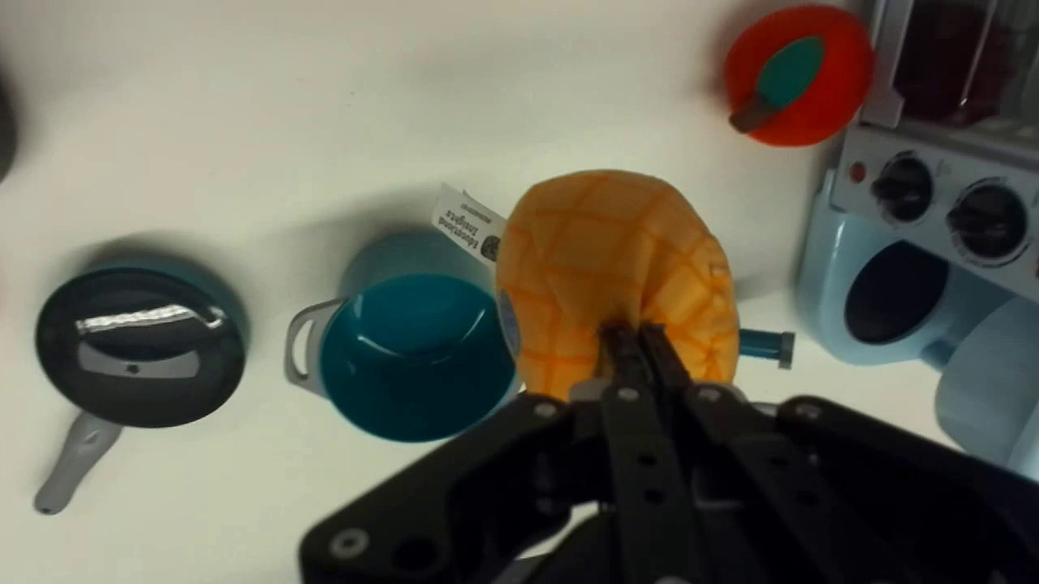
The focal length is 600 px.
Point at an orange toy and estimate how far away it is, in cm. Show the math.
Location: (611, 254)
Edge pixels: (498, 293), (728, 269)
Size in the image = √((728 - 498)² + (293 - 269)²) = 231 px
True size ≈ 7.3 cm
Distance = focal length · true size / size in the image = 600 · 7.3 / 231 = 19.0 cm
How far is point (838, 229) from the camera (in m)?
0.414
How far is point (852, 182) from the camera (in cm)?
38.8
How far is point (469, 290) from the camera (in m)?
0.399
